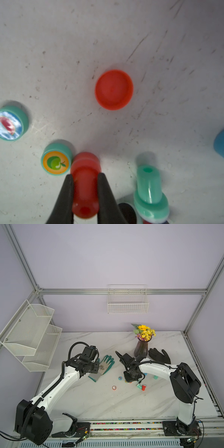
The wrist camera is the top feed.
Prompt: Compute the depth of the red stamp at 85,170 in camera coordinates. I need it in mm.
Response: 93 millimeters

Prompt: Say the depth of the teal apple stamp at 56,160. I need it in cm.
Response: 9.9 centimeters

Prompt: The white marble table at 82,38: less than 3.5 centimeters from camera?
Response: no

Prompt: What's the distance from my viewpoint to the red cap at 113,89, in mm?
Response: 93 millimeters

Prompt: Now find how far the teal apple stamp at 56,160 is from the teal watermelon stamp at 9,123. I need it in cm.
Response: 4.7 centimeters

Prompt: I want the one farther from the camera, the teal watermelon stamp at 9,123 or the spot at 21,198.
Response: the spot at 21,198

